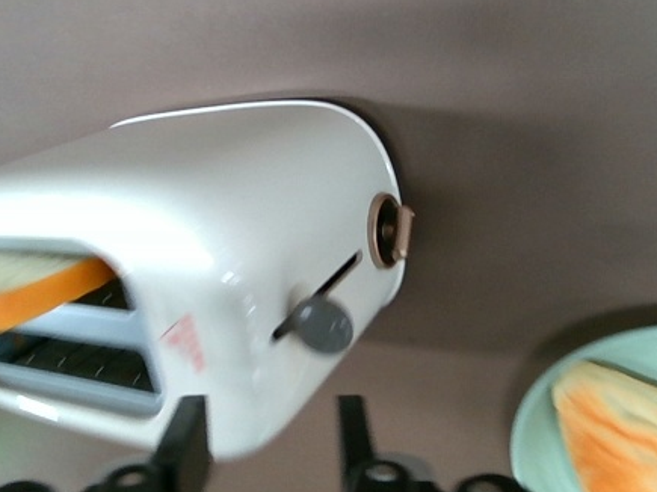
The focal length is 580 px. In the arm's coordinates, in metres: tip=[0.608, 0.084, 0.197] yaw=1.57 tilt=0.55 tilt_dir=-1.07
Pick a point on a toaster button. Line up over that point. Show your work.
Toaster button: at (322, 325)
Spot straight below the gripper: (466, 186)
Offset right in the image ≈ -0.016 m
Offset up in the image ≈ -0.011 m
Image right, in the arm's axes = (cos(yaw), sin(yaw)) = (cos(1.57), sin(1.57)) = (0.001, 1.000)
Image up, in the arm's axes = (-sin(yaw), cos(yaw)) = (-1.000, 0.001)
Move = offset right × image right + offset up × image up = -0.016 × (0.001, 1.000) + (-0.011) × (-1.000, 0.001) = (0.011, -0.016) m
Target = tip + move = (0.608, 0.084) + (0.011, -0.016) = (0.619, 0.068) m
Length of the move = √(0.011² + (-0.016)²) = 0.019 m
Lined up to begin with (within 0.02 m)? 0.019 < 0.02, so yes
